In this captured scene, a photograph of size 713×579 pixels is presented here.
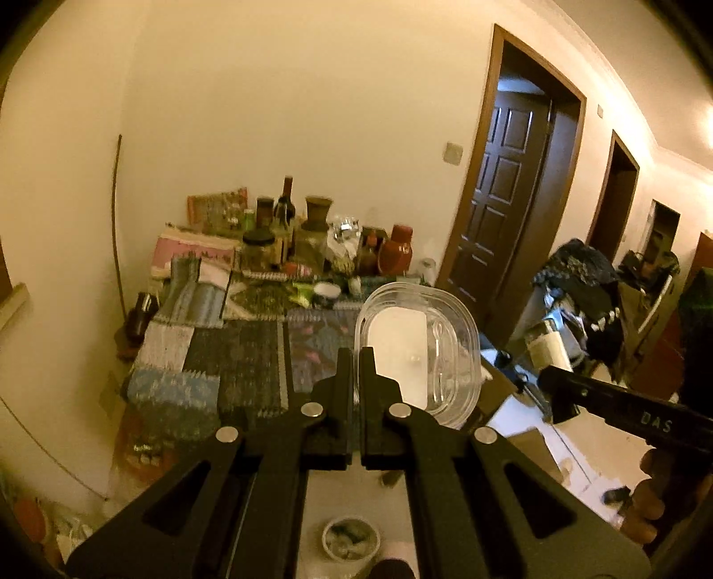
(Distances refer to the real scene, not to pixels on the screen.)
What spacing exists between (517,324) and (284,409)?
1.693 meters

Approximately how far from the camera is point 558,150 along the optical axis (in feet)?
3.774

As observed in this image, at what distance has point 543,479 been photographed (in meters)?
0.045

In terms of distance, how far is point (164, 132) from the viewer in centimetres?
63.0

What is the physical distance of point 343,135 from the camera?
835 mm

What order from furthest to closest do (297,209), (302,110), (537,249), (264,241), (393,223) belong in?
1. (537,249)
2. (393,223)
3. (297,209)
4. (302,110)
5. (264,241)

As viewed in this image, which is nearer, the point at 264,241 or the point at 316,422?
the point at 316,422

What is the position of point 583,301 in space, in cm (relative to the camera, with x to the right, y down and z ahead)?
(126.0, 8.0, 112.5)

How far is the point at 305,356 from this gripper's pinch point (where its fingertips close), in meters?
0.408

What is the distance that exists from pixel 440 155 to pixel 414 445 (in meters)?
1.106

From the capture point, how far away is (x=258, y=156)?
790 mm

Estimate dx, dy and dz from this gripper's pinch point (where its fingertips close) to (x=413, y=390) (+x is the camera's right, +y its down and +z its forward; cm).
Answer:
(2.9, 1.8, -0.1)

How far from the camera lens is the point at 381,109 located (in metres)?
0.816

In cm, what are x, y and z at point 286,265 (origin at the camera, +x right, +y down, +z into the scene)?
(-19.3, -6.0, 74.0)

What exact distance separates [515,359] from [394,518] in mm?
1262

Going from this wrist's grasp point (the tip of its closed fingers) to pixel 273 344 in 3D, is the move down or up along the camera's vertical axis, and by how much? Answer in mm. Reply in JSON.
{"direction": "down", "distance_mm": 81}

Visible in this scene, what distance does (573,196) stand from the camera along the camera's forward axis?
46.97 inches

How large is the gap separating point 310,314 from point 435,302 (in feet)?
1.667

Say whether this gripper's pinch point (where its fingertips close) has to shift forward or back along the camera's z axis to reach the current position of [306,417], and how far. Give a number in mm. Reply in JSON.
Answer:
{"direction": "back", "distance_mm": 54}

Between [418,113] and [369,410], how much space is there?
1.054 meters

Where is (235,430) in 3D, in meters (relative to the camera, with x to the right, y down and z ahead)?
(-0.036, 0.043, 0.067)

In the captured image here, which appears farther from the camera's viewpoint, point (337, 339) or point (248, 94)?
point (248, 94)

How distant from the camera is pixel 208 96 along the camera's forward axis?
625mm

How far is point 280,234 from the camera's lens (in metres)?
0.769

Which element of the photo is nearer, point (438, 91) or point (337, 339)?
point (337, 339)

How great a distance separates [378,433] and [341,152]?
94.1 centimetres

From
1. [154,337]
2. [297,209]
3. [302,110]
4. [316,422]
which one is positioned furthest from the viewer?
[297,209]
